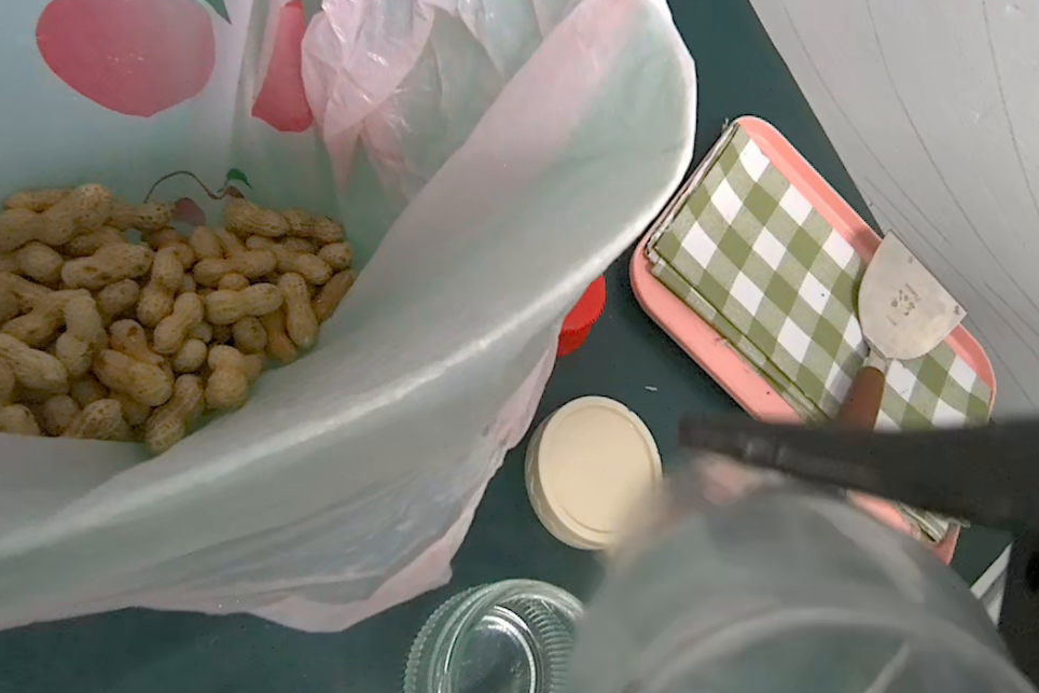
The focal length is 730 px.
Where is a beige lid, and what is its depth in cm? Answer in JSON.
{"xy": [592, 471], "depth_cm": 40.7}
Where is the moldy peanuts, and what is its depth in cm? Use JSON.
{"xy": [132, 316], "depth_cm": 27.3}
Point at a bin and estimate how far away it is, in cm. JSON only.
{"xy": [468, 347], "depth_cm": 13.3}
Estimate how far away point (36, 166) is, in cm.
26.2
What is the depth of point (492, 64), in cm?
22.9
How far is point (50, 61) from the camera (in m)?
0.242
